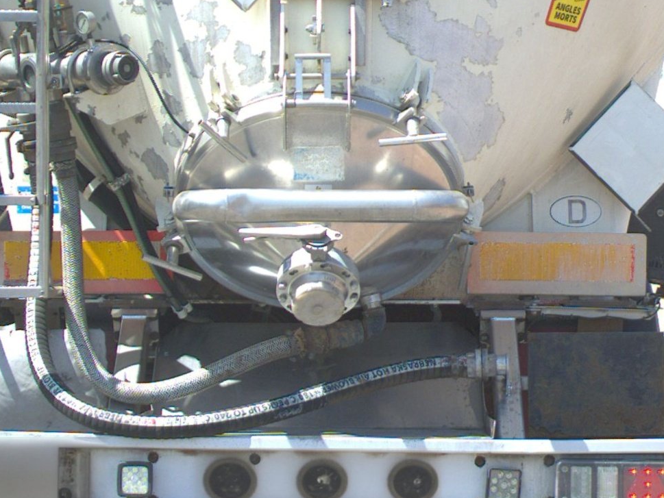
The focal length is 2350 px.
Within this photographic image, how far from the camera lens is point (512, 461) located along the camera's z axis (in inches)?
256

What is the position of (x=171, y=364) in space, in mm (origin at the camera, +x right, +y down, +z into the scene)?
(-491, 352, 7194)

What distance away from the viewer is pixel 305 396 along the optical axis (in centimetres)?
708

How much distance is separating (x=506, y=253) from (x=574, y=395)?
565 millimetres

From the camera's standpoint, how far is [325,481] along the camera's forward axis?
21.6 feet

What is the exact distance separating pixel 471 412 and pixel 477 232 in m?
0.81

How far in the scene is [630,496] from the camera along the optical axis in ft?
21.5

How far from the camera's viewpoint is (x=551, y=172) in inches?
279

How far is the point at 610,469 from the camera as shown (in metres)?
6.52

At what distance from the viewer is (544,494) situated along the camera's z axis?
655cm

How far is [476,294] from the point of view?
7250mm

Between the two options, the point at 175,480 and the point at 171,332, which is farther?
the point at 171,332

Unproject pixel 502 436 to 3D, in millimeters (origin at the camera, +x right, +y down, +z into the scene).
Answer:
(501, 547, 6887)

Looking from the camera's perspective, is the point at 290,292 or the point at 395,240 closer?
the point at 395,240

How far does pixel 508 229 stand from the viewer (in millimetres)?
7107

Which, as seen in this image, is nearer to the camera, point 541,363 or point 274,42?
point 274,42

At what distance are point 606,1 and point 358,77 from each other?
0.83 meters

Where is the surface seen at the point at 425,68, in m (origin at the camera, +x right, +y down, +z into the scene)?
(0.26, -0.50, 6.58)

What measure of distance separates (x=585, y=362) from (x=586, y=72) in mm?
859

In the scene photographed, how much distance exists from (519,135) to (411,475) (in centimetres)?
103

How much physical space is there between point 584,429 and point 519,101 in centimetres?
97
